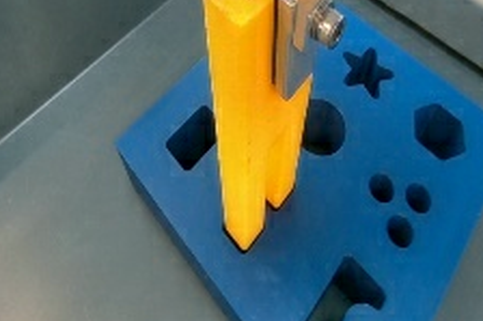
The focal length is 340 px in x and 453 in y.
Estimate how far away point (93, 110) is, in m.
0.341
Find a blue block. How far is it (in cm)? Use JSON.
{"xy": [339, 294], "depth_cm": 26.0}
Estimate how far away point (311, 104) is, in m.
0.288
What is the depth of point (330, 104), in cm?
28.2
